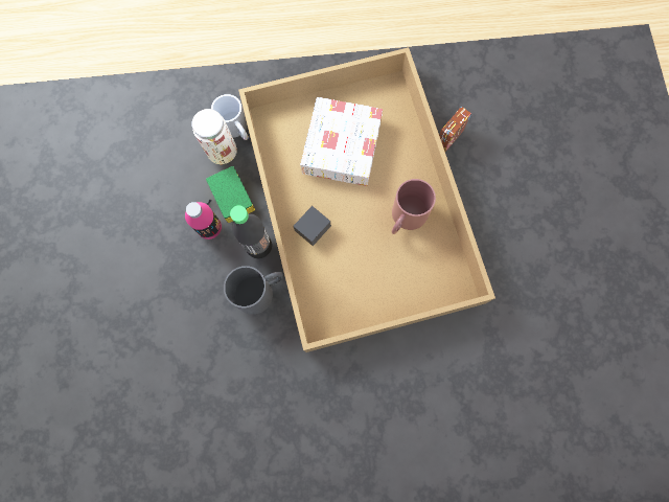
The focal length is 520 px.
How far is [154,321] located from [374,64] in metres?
0.762

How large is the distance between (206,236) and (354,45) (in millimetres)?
1215

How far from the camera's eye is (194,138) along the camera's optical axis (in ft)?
4.056

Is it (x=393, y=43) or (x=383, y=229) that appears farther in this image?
(x=393, y=43)

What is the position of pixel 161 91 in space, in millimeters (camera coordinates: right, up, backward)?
(-419, 386, -1268)

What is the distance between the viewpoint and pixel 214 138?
1098mm

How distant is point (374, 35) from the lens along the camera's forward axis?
2.038m

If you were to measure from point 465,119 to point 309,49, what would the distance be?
108.2cm

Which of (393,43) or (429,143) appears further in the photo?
(393,43)

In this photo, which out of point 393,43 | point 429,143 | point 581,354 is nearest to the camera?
point 581,354

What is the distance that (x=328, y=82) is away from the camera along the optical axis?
1230 mm

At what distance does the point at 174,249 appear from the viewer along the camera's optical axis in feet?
3.843

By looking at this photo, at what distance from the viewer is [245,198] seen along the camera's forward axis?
45.56 inches

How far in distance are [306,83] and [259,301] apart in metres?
0.524

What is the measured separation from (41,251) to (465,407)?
0.988 metres

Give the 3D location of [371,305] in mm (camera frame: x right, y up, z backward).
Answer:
(80, -118, -1129)

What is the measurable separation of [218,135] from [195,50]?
1119 millimetres

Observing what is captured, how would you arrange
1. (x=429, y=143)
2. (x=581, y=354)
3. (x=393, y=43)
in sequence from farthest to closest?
(x=393, y=43) > (x=429, y=143) > (x=581, y=354)

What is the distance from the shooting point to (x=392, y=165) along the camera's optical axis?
1.207m

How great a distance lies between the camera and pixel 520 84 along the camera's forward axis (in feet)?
4.117

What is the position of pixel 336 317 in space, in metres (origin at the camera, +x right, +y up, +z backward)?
(0.003, -0.143, -1.125)

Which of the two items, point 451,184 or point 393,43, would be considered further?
point 393,43

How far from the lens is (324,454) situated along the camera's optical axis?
1061 mm
